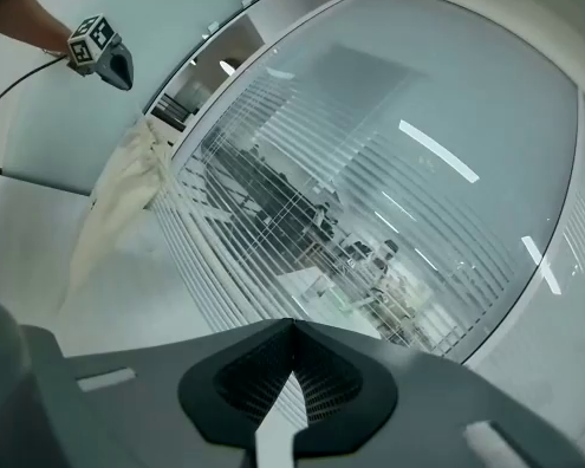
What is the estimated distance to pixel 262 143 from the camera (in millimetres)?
497

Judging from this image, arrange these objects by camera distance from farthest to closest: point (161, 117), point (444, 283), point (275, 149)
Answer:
point (161, 117)
point (275, 149)
point (444, 283)

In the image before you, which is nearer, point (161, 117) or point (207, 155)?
point (207, 155)

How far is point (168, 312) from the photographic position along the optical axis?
0.39 meters

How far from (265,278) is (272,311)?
0.08 meters

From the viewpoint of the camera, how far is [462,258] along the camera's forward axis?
0.898ft

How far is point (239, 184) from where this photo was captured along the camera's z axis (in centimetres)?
51.3

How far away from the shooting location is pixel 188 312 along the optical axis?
1.440 ft

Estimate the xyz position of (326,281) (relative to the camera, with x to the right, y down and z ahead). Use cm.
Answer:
(7.5, 10.6, 38.2)

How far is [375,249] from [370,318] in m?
0.15

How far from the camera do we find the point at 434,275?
11.60 inches

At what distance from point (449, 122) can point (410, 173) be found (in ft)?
0.60

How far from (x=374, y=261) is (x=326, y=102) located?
0.44 meters

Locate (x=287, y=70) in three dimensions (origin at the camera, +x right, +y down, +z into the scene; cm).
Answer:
(-2.0, -56.6, 49.3)

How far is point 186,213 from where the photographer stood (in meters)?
0.59

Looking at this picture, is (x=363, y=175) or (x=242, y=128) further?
(x=242, y=128)

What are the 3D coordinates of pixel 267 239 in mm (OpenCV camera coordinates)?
(-63, 13, 454)

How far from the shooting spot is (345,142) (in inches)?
15.78

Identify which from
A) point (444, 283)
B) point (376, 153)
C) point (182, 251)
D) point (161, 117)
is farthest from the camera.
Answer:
point (161, 117)

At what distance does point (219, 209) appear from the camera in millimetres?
530

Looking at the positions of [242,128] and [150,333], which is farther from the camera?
[242,128]

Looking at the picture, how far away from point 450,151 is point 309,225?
0.37m

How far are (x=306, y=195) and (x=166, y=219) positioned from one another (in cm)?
56.6
